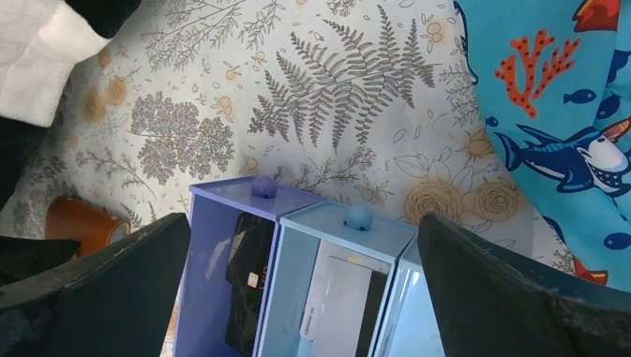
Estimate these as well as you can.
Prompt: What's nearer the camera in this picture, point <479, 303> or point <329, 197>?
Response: point <479, 303>

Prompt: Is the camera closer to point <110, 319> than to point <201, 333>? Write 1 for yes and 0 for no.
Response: 1

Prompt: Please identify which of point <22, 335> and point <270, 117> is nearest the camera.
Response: point <22, 335>

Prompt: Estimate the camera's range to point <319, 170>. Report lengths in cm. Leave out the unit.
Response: 32.2

